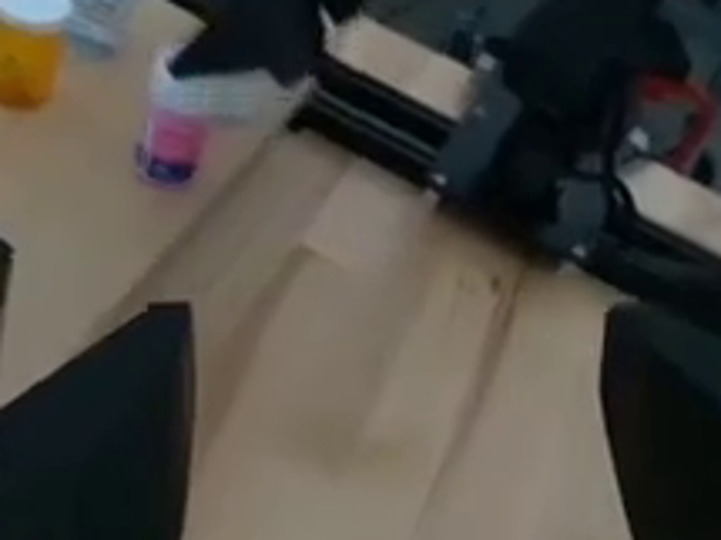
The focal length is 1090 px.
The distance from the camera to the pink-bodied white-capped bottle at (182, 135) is 62 centimeters.
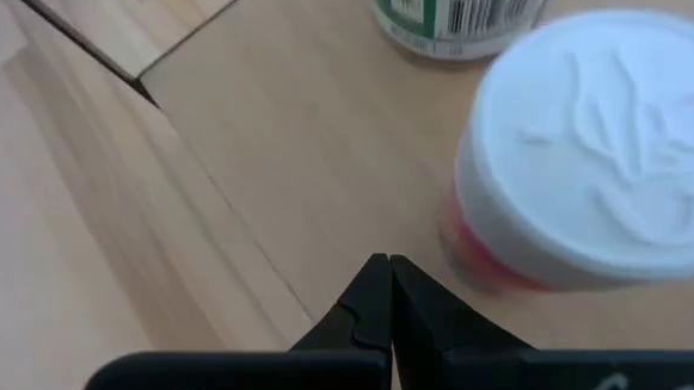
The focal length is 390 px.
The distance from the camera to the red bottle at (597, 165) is 6 centimeters.
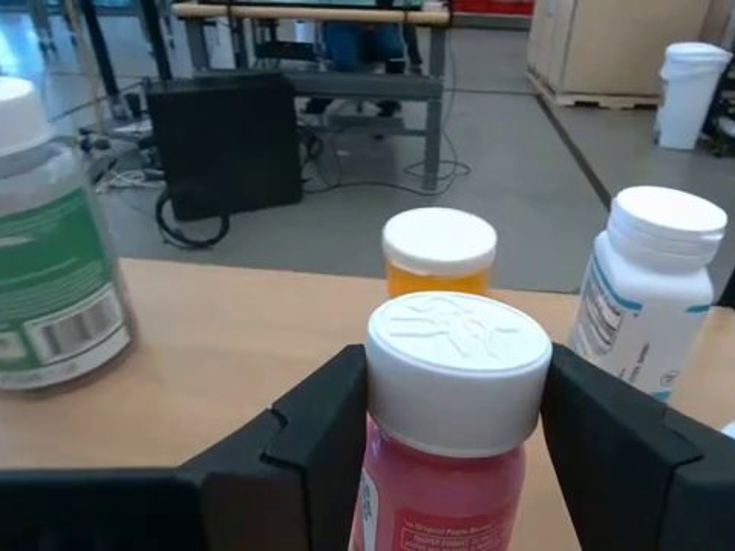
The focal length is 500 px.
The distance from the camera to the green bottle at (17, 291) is 19 centimeters.
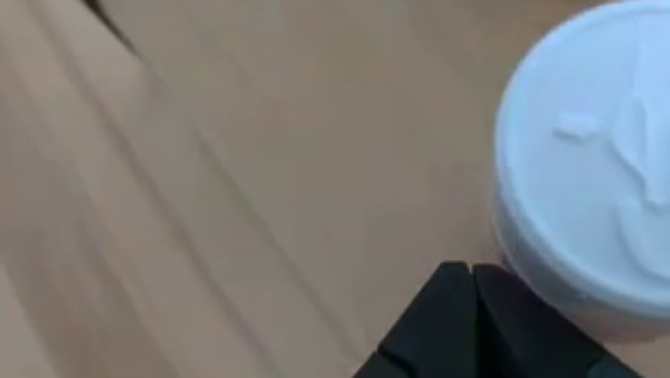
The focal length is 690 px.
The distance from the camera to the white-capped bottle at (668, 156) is 9 centimeters.
